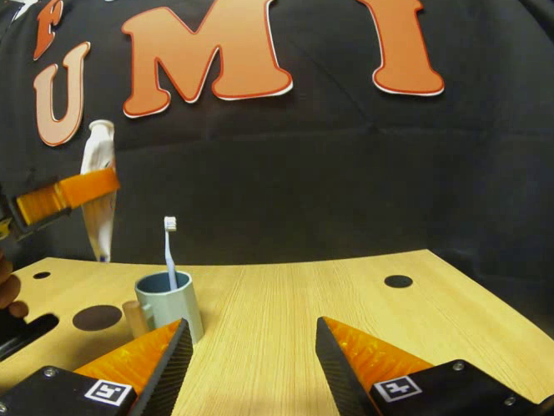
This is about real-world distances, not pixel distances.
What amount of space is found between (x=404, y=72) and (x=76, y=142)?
2.504 feet

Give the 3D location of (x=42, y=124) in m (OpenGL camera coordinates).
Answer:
(-0.665, 0.281, -0.506)

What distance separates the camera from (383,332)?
287mm

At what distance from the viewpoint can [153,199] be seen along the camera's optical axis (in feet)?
1.764

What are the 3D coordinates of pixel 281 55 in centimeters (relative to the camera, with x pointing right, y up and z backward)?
(1.6, 32.4, -42.7)

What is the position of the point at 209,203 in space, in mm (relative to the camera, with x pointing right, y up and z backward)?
(-139, 11, -534)

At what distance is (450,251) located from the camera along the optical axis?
1.748 ft

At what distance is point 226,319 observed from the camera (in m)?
0.349

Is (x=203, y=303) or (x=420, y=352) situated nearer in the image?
(x=420, y=352)

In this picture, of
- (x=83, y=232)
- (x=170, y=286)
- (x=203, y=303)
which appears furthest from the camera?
(x=83, y=232)

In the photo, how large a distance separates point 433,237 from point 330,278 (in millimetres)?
274

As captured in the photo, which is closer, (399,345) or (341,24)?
(399,345)

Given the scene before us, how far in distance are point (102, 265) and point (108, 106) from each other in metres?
0.442

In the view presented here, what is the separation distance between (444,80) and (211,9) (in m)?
0.510

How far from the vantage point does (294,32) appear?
411 mm

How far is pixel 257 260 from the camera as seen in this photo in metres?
0.572

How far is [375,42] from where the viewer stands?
40.3 cm

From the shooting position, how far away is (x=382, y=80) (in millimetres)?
428

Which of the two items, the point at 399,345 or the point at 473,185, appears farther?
the point at 473,185

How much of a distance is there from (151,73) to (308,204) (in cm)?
45.1

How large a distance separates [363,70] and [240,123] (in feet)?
0.873

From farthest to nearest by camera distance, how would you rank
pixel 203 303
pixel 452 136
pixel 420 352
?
1. pixel 452 136
2. pixel 203 303
3. pixel 420 352

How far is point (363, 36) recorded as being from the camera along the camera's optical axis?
15.83 inches
